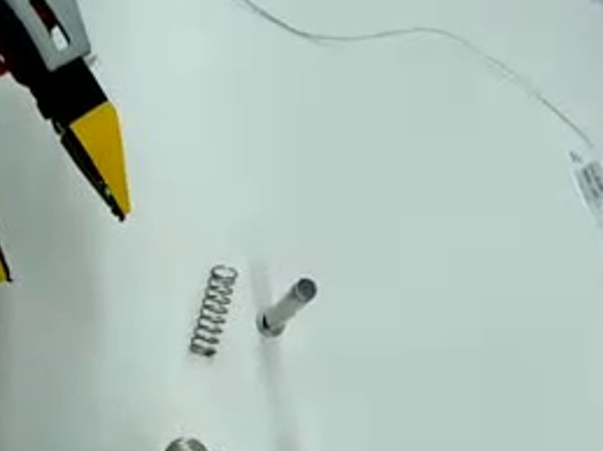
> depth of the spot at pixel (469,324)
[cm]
roughly 33.5 centimetres
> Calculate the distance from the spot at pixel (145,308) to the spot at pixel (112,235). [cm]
roughly 4.9 centimetres
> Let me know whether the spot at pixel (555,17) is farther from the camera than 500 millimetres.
yep
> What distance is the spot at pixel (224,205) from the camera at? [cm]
roughly 31.3 centimetres
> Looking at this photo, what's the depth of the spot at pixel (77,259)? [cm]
roughly 26.3 centimetres
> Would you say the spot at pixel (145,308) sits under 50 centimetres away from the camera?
yep
